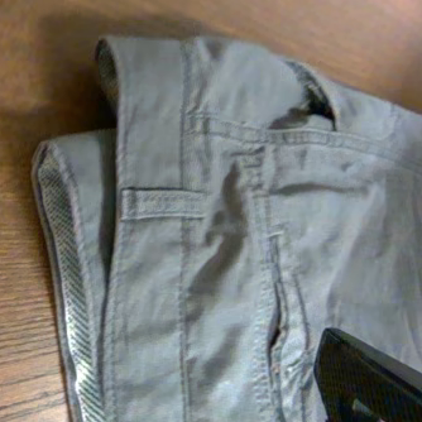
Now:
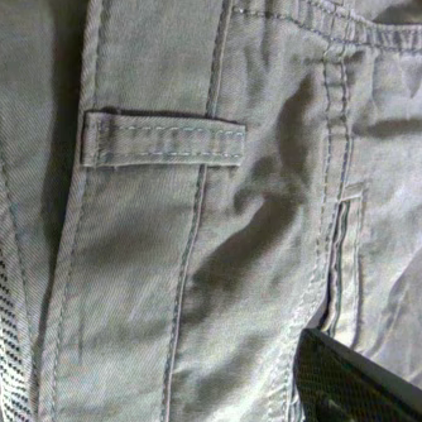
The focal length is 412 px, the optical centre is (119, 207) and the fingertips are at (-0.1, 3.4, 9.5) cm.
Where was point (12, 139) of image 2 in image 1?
[84, 207]
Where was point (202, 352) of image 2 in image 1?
[202, 341]
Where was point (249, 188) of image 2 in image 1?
[213, 231]
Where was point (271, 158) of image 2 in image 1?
[222, 212]
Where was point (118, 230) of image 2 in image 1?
[142, 257]
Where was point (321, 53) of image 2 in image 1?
[239, 149]
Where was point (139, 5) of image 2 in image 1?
[141, 134]
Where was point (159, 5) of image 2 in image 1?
[150, 133]
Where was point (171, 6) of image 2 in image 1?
[156, 133]
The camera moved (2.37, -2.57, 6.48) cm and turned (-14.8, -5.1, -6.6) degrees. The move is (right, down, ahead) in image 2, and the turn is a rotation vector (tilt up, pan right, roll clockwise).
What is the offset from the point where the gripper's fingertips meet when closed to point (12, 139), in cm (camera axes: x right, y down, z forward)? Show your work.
Match in image 1: (84, 207)
Lens distortion: small
Corrected for the turn = (84, 207) rotated by (14.8, 5.1, 6.6) degrees = (127, 96)
Shift in x = 127 − 12 = 115 px
Pixels from centre = 127 − 119 = 8 px
Depth = (focal length × move right − pixels from centre × move ahead) ÷ shift = (412 × 2.37 − 8 × 6.48) ÷ 115 = (976.44 − 51.84) ÷ 115 = 924.6 ÷ 115 = 8.0 cm
Right of the camera = (x − centre x) × depth ÷ focal length = (12 − 119) × 8.0 ÷ 412 = -2.1 cm
Down from the camera = (y − centre y) × depth ÷ focal length = (139 − 207) × 8.0 ÷ 412 = -1.3 cm
From the fingertips = (right, down, depth) − fingertips = (-2.1, -1.3, 8.0) − (-0.1, 3.4, 9.5) = (-2.0, -4.7, -1.5) cm
Is that point where the fingertips would close? no
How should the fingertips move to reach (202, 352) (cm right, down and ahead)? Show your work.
Match in image 1: (202, 341)
Lens distortion: small
Corrected for the turn = (202, 341) rotated by (14.8, 5.1, 6.6) degrees = (226, 242)
Shift in y = 242 − 352 = -110 px
Pixels from centre = 242 − 207 = 35 px
Depth = (focal length × move down − pixels from centre × move ahead) ÷ shift = (412 × (-2.57) − 35 × 6.48) ÷ (-110) = (-1058.84 − 226.8) ÷ (-110) = -1285.64 ÷ (-110) = 11.7 cm
Right of the camera = (x − centre x) × depth ÷ focal length = (202 − 119) × 11.7 ÷ 412 = 2.4 cm
Down from the camera = (y − centre y) × depth ÷ focal length = (352 − 207) × 11.7 ÷ 412 = 4.1 cm
From the fingertips = (right, down, depth) − fingertips = (2.4, 4.1, 11.7) − (-0.1, 3.4, 9.5) = (2.5, 0.7, 2.2) cm
Is that point where the fingertips would close? no
